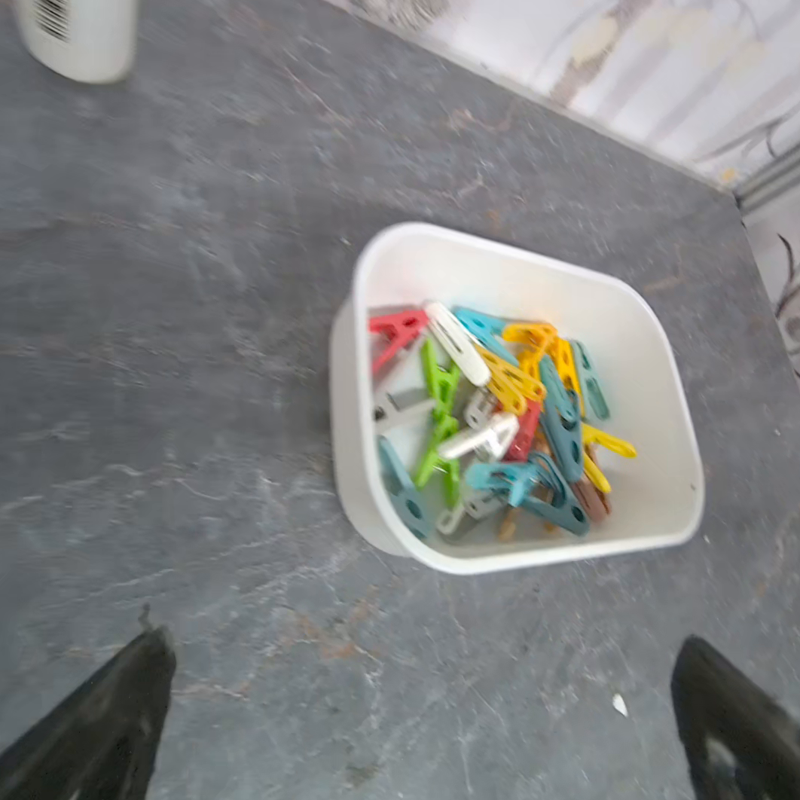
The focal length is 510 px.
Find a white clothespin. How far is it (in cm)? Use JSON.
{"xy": [456, 341], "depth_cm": 31.0}
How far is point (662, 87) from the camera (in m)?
0.562
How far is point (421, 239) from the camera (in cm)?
26.6
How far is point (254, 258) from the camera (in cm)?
28.1
